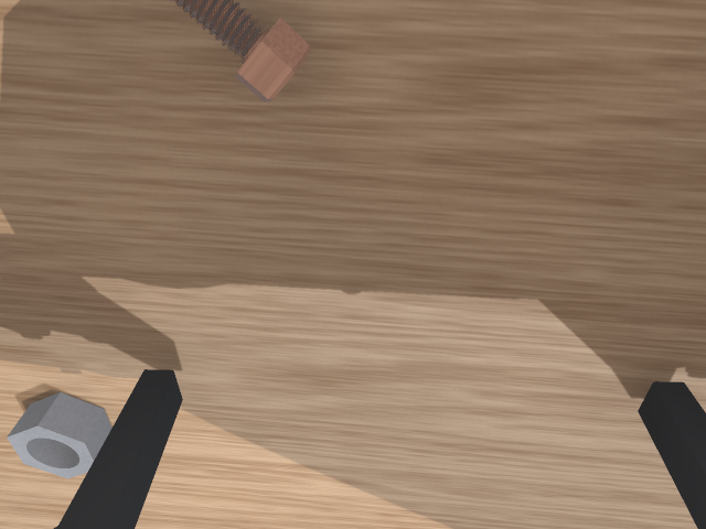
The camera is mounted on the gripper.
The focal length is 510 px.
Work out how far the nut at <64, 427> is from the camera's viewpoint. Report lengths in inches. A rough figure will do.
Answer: ~5 inches
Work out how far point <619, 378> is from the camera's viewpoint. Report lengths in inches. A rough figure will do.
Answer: ~4 inches
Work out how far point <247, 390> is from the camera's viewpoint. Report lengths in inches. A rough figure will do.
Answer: ~5 inches
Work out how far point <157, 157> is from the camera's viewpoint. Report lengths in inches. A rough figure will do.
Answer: ~3 inches
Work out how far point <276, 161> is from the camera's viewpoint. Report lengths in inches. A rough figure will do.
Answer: ~3 inches
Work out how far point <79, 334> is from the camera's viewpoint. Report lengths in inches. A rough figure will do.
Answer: ~4 inches
